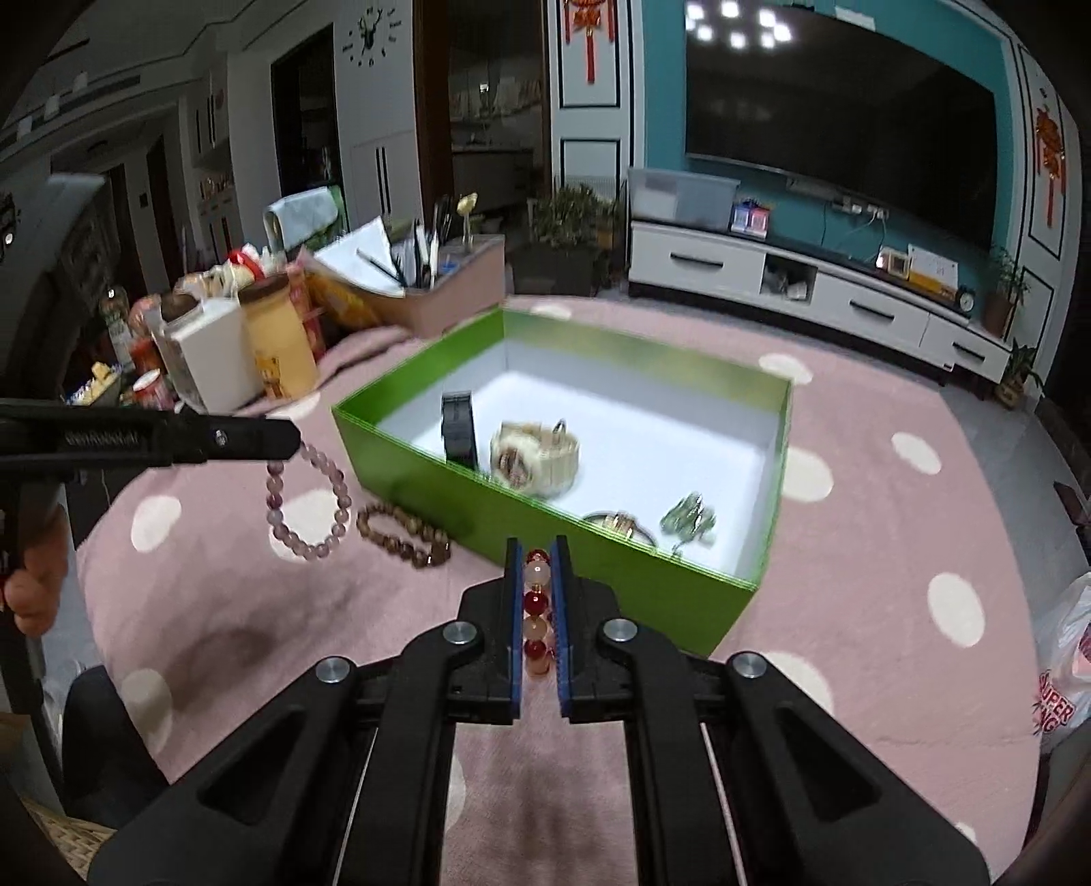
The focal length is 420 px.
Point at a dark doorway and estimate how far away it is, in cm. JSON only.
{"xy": [308, 140], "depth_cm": 278.9}
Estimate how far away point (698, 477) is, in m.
0.30
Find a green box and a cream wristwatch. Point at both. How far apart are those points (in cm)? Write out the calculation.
Green box: pixel (687, 601), depth: about 17.3 cm
Cream wristwatch: pixel (536, 459), depth: about 27.4 cm
Offset across the image: about 9.2 cm
Depth offset = 27.4 - 17.3 = 10.1 cm
Total distance = sqrt(offset across the image^2 + depth offset^2) = sqrt(9.2^2 + 10.1^2) = 13.7 cm
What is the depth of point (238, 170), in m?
2.23
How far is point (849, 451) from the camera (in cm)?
32.2
